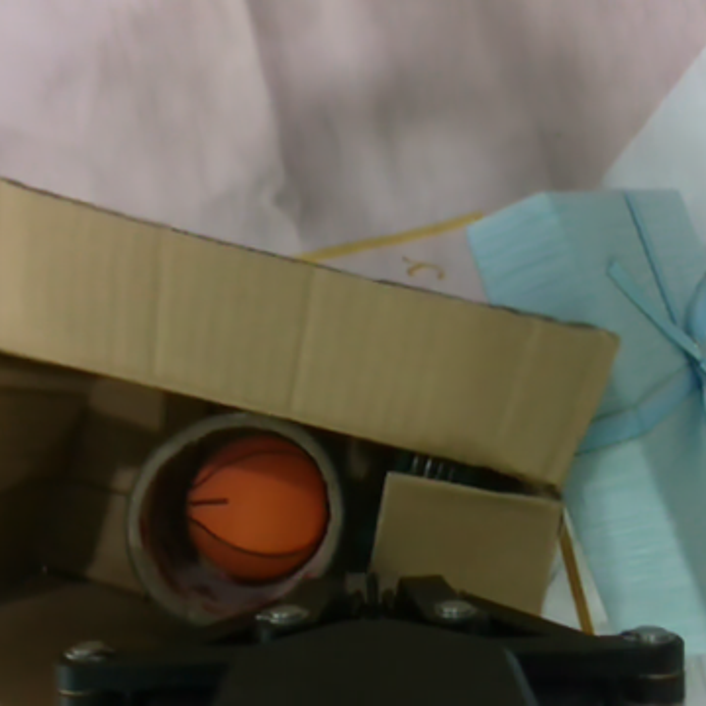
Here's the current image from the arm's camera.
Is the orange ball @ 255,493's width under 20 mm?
Nope
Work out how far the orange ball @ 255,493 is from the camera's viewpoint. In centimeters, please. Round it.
36 cm.
